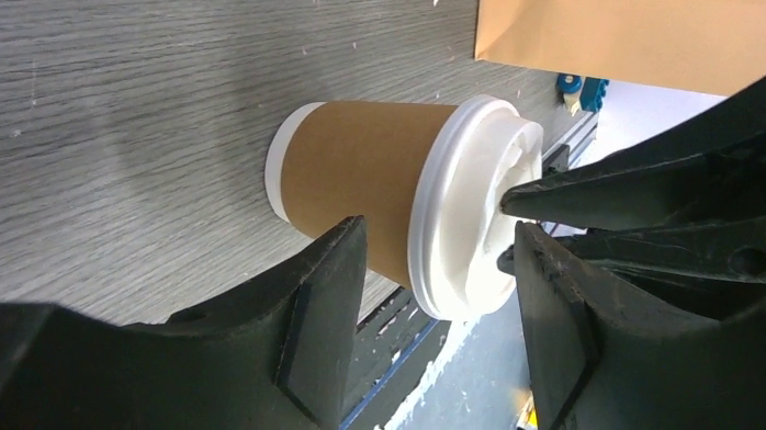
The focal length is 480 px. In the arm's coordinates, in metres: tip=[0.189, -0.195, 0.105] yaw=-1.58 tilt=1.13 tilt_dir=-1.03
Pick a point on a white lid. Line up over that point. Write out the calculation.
White lid: pixel (483, 158)
Spot straight below the gripper: (425, 222)
Offset right in the picture ~ 0.023 m
Offset up in the picture ~ 0.016 m
Picture right, in the arm's axes = (cos(yaw), sin(yaw)) = (cos(-1.58), sin(-1.58)) = (-0.009, -1.000)
Picture up, in the arm's axes = (-sin(yaw), cos(yaw)) = (1.000, -0.009)
Move = offset right * picture right + offset up * picture up = 0.023 * (-0.009, -1.000) + 0.016 * (1.000, -0.009) = (0.016, -0.023) m
New position = tip + move = (0.189, -0.195) + (0.016, -0.023) = (0.205, -0.218) m
Length of the move = sqrt(0.016**2 + (-0.023)**2) = 0.028 m
Already lined up (within 0.02 m)? 0.028 >= 0.02, so no
